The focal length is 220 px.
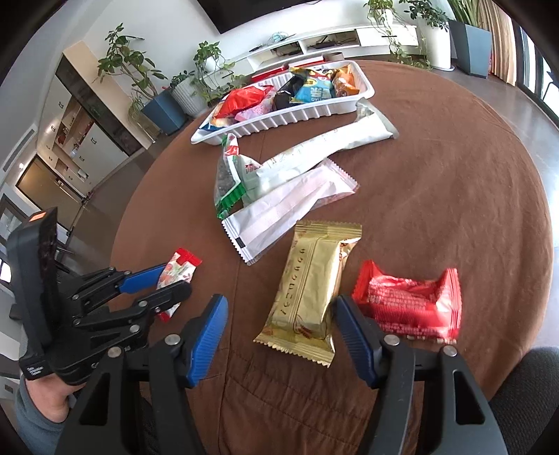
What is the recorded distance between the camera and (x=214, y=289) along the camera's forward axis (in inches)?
6.45

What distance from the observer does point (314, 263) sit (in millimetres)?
117

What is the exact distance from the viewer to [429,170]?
13.7 cm

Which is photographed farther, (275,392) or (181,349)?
(275,392)

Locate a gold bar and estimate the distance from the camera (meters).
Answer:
[314,280], 0.113 meters

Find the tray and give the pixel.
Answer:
[296, 116]

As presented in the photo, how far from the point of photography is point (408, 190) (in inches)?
5.41

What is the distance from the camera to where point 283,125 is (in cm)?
25.0

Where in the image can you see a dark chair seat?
[523,385]

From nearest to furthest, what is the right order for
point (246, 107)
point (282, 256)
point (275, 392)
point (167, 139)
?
point (275, 392), point (282, 256), point (246, 107), point (167, 139)

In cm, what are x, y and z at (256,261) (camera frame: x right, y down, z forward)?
(-1.8, 1.4, 16.0)

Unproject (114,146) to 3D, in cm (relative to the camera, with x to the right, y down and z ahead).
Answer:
(-242.7, -140.2, 218.0)

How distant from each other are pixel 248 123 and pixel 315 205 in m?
0.17

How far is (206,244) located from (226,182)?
0.218ft

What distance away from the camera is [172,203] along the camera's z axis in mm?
271

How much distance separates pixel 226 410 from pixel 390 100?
1.173 feet

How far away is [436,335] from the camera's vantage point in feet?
0.27

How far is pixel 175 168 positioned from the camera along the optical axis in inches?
12.93

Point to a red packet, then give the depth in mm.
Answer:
(408,305), 92 mm

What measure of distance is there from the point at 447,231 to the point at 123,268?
1.240 feet

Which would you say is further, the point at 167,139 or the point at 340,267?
the point at 167,139
